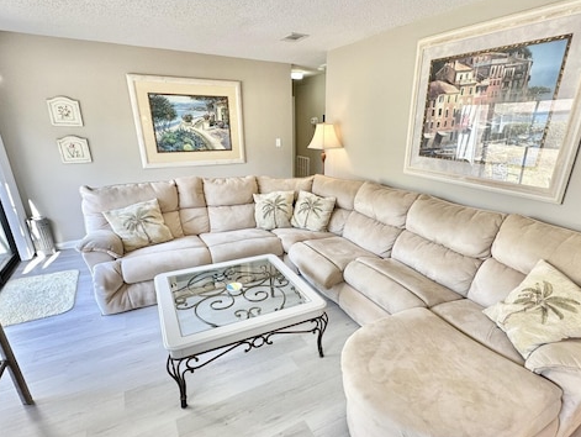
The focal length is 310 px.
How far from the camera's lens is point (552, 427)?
117cm

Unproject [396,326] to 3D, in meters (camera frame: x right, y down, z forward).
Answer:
(0.58, 0.59, 1.59)

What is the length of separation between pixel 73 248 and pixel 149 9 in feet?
9.29

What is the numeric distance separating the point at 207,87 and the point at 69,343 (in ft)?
11.0

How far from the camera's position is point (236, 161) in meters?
4.70

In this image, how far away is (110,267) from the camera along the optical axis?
8.43ft

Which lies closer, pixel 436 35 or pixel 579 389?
pixel 579 389

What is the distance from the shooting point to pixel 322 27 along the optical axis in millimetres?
3001

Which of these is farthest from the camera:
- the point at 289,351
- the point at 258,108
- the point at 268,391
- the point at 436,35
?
the point at 258,108

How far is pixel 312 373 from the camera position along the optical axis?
6.14ft

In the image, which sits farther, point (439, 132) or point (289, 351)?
point (439, 132)

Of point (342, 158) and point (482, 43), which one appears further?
point (342, 158)

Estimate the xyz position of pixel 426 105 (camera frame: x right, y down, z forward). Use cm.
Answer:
(120, -97, 270)

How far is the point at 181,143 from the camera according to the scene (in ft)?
14.2

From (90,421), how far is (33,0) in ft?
9.58

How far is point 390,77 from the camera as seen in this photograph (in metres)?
3.06

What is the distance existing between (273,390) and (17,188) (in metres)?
3.72

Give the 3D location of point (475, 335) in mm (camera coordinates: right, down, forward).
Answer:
(1011, 636, 1558)

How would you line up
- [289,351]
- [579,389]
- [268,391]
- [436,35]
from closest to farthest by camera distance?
[579,389] < [268,391] < [289,351] < [436,35]

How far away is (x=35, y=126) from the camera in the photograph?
369cm

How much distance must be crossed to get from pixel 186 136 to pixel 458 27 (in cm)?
331

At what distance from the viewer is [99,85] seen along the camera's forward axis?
384 centimetres

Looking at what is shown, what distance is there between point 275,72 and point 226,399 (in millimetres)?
4236
